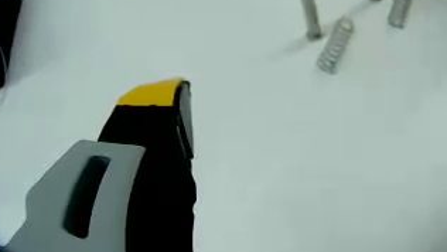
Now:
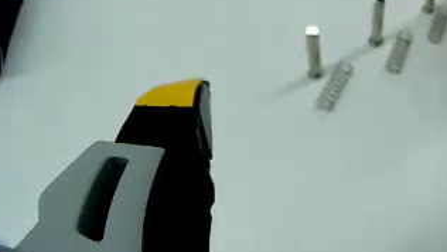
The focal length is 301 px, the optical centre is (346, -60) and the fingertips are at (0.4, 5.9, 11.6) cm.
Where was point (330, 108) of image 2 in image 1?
[331, 68]
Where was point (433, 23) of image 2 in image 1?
out of view
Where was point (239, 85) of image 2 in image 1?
[236, 53]
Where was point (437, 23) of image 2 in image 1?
out of view
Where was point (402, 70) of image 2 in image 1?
[405, 23]
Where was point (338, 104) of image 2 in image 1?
[340, 63]
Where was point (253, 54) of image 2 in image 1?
[249, 19]
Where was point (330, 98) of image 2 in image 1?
[331, 58]
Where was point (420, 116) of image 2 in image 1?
[428, 72]
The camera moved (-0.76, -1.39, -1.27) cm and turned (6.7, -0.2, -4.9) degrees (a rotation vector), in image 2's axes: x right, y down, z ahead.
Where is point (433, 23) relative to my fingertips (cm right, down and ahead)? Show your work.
In image 1: out of view, so can't triangulate
Estimated depth ≈ 32.9 cm
Right of the camera ≈ 10.0 cm
Down from the camera ≈ 9.6 cm
From the fingertips = (right, down, depth) − fingertips = (10.0, 9.6, 32.9) − (0.4, 5.9, 11.6) = (9.6, 3.7, 21.3) cm
Between the fingers? no
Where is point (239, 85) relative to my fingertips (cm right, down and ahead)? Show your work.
In image 1: (236, 53)
Lens distortion: too large to triangulate
Estimated depth ≈ 25.4 cm
Right of the camera ≈ -10.4 cm
Down from the camera ≈ 14.0 cm
From the fingertips = (right, down, depth) − fingertips = (-10.4, 14.0, 25.4) − (0.4, 5.9, 11.6) = (-10.8, 8.1, 13.8) cm
Between the fingers? no
